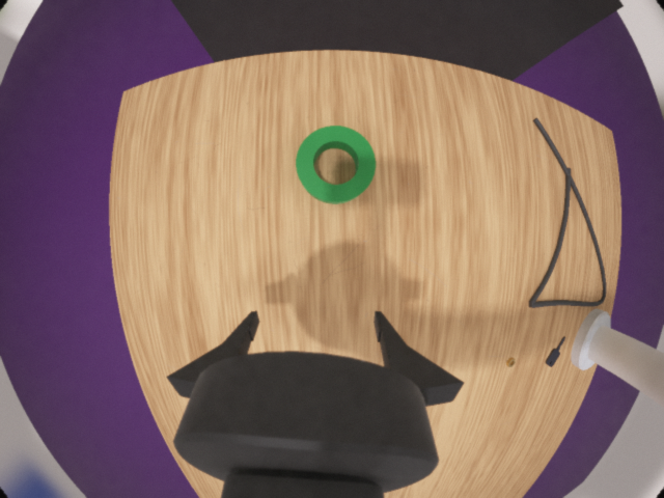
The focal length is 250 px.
the key at [554, 354] distance to camera - 21.3 cm
range to the nut at [510, 362] - 21.3 cm
pixel [154, 222] camera range - 18.8 cm
camera-to-pixel [440, 335] distance - 20.6 cm
Euclidean the key at [554, 354]–the nut at [510, 362] - 8.3 cm
straight-line distance pixel [154, 222] to pixel [336, 263] - 16.7 cm
